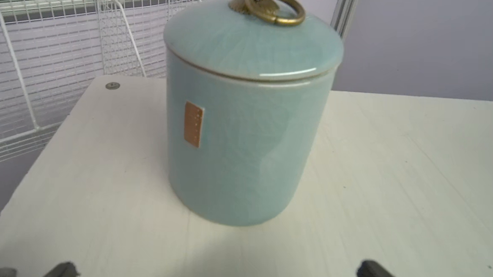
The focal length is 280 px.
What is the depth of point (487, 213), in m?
0.163
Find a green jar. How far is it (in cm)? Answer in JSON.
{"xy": [251, 68], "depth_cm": 10.1}
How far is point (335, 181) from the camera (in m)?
0.173
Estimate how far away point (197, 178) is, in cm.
13.3
